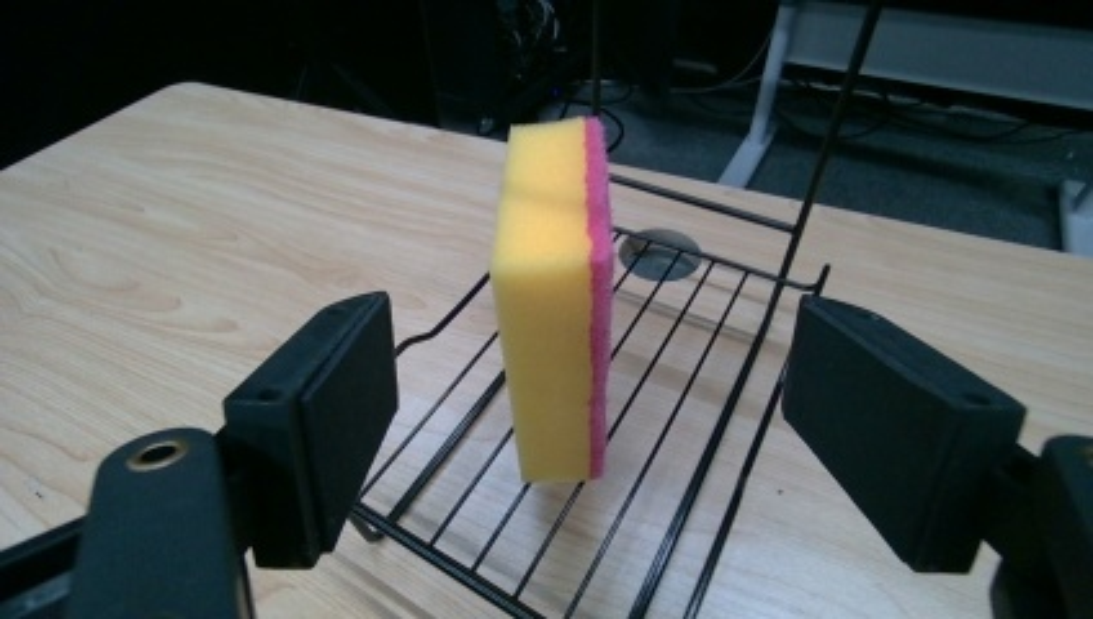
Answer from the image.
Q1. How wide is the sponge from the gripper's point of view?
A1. About 28 millimetres, judging by the image.

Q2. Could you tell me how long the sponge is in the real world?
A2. Probably 123 millimetres.

